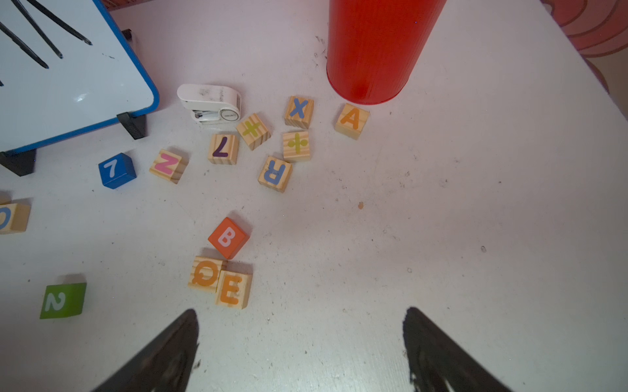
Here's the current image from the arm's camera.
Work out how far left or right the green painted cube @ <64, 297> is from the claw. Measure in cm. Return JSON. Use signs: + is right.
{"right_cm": -24.8}

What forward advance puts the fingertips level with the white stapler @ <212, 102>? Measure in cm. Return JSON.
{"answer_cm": 20.7}

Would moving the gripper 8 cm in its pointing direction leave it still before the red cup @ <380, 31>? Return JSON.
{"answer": true}

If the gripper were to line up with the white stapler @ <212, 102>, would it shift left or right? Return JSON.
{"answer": "left"}

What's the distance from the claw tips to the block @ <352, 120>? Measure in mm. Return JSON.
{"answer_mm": 218}

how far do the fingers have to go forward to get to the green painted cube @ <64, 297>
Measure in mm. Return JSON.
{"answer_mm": 94}

